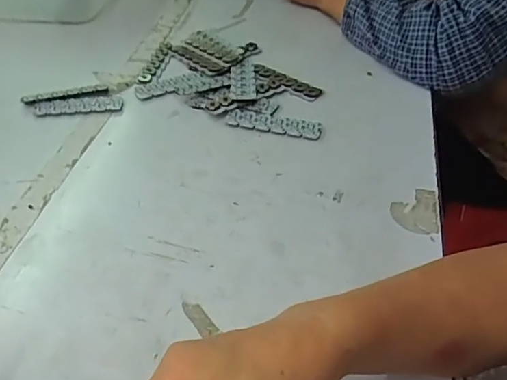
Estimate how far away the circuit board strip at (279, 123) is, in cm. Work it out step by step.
Endpoints: (226, 116), (321, 132)
Actual size: about 11.2 cm
Size in the image = sqrt((321 - 226)^2 + (132 - 116)^2) = 96 px
Focal length: about 470 px
Distance = focal length * actual size / size in the image = 470 * 11.2 / 96 = 54.8 cm
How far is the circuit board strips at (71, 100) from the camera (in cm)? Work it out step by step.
Endpoints: (23, 104), (122, 97)
Actual size: about 12.4 cm
Size in the image = sqrt((122 - 23)^2 + (104 - 97)^2) = 99 px
Distance = focal length * actual size / size in the image = 470 * 12.4 / 99 = 58.9 cm
